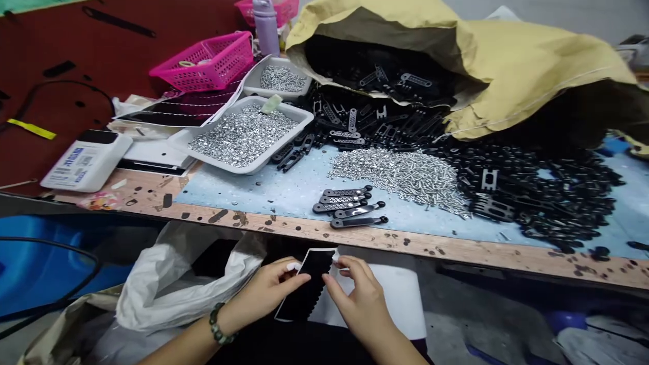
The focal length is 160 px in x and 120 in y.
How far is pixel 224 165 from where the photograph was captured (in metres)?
0.269

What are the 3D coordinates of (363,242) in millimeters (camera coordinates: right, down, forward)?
(65, 135, 277)

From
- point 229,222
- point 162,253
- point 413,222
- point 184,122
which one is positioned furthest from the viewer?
point 184,122

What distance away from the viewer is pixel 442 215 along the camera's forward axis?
32.3 centimetres

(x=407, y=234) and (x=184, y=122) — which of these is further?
(x=184, y=122)

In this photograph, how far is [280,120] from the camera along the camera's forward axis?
1.301 feet

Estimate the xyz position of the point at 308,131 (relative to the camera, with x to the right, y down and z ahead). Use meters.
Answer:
(-0.039, -0.161, 0.384)

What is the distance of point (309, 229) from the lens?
279 millimetres

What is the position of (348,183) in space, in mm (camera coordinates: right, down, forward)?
(50, 2, 341)

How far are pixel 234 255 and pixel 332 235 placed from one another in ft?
0.846

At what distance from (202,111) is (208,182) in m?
0.307

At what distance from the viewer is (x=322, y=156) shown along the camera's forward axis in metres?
0.376

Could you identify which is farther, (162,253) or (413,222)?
(162,253)

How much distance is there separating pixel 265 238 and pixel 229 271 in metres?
0.110

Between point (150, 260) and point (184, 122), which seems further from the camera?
point (184, 122)

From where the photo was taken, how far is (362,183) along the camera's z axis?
34.5 cm

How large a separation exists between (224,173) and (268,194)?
4.45 inches

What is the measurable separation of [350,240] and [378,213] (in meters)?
0.085

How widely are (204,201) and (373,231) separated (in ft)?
1.016

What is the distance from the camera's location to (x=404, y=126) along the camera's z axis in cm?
41.5

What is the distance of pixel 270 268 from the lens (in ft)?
0.800

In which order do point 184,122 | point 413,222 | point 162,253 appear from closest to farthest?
1. point 413,222
2. point 162,253
3. point 184,122

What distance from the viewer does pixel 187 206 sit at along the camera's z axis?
0.275 meters
